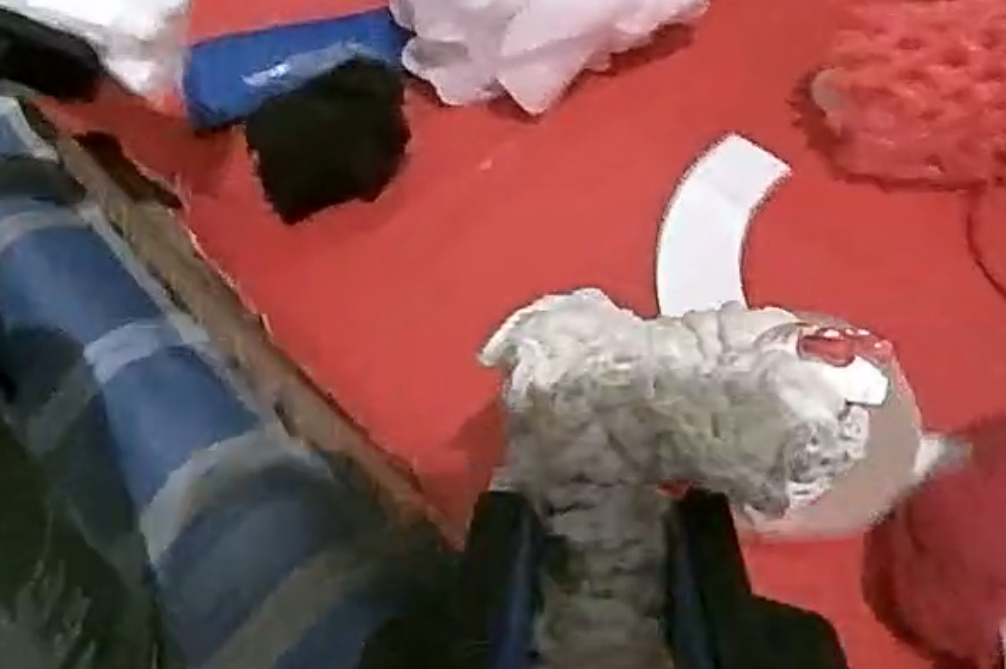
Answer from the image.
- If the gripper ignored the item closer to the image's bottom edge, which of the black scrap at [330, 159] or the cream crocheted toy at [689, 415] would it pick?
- The black scrap.
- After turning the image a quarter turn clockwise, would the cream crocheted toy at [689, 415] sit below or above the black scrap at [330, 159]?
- Below.
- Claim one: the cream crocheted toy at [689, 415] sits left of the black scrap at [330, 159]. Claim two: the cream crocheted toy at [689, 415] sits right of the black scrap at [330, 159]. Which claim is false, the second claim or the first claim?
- The first claim.
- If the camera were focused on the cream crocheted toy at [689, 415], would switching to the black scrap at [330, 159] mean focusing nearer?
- No.
